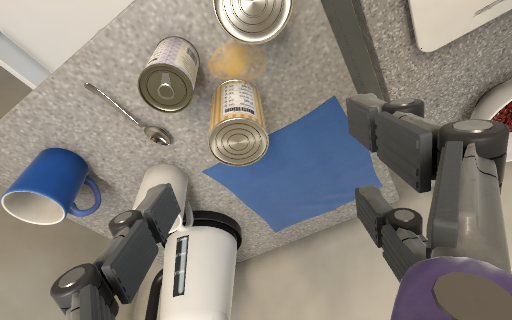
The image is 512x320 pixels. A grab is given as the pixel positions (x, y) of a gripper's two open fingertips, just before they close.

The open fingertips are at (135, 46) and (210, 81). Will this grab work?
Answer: Yes

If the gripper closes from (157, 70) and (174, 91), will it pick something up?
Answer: No

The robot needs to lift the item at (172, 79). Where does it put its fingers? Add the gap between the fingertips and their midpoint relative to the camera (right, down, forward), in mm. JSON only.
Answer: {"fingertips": [[135, 61], [202, 92]], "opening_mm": 79, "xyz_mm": [-98, -95, 304]}

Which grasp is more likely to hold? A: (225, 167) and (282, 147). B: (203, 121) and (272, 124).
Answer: B

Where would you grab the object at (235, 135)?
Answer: [[203, 129], [272, 127]]

